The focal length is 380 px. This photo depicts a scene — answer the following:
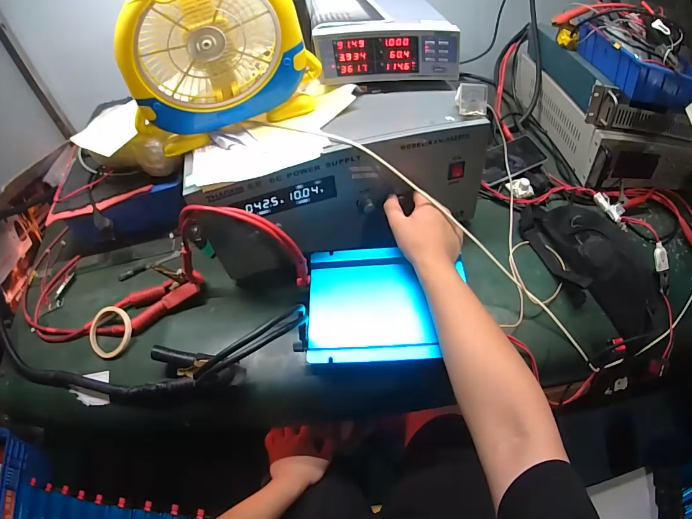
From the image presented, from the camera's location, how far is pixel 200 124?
1.599 ft

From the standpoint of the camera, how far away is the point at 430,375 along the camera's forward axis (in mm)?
548

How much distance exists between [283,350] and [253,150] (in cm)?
28.0

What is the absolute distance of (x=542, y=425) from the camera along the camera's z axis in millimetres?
306

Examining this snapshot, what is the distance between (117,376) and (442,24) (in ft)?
2.498

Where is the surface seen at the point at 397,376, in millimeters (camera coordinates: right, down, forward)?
(77, 166, 529)

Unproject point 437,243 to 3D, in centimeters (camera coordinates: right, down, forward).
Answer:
(11.7, -2.1, 48.1)

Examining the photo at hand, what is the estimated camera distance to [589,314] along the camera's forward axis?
0.524m

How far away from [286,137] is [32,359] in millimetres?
663

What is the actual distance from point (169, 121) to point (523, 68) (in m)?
0.858

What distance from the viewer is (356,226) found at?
56.5 cm

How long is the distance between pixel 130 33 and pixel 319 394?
572mm

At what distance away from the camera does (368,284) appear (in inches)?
21.17

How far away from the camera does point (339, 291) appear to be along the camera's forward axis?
0.530 meters

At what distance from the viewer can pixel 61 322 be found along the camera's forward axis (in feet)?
1.979

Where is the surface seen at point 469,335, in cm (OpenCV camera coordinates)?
(13.8, 7.9, 39.8)

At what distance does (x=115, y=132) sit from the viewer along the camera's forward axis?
0.570 metres

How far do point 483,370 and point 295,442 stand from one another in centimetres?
40.0
